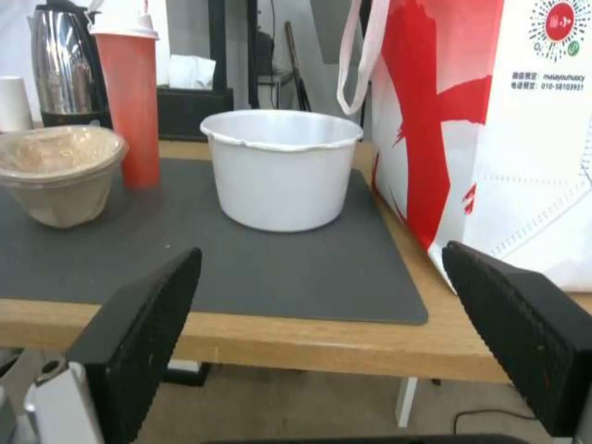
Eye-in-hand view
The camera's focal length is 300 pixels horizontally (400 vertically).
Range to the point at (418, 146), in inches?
The point at (418, 146) sits 12.7 inches from the camera.
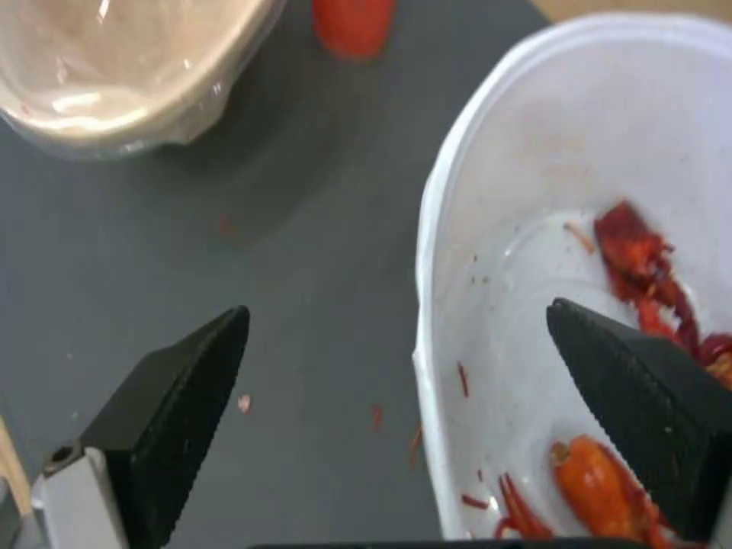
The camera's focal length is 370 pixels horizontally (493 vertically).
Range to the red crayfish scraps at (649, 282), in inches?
The red crayfish scraps at (649, 282) sit 8.2 inches from the camera.
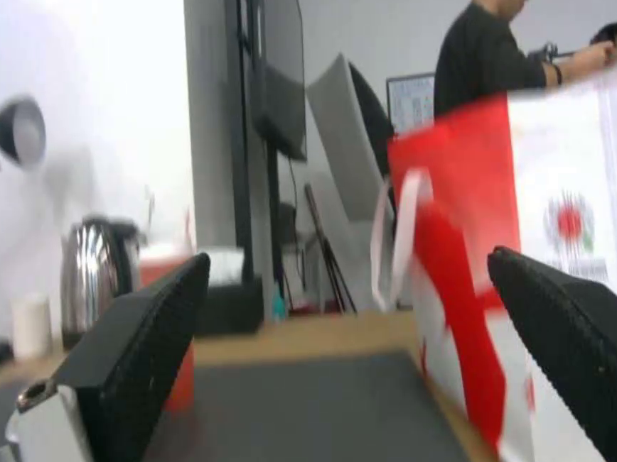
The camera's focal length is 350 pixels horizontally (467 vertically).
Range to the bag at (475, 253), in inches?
The bag at (475, 253) sits 13.4 inches from the camera.
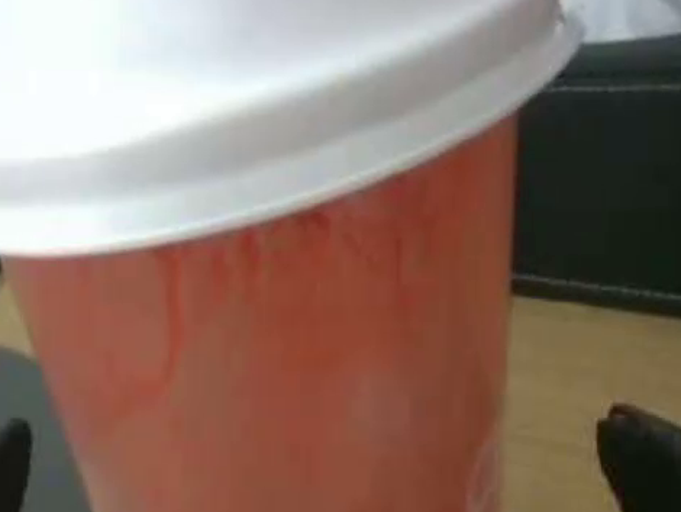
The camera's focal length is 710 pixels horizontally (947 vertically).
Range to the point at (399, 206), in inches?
The point at (399, 206) sits 3.0 inches from the camera.
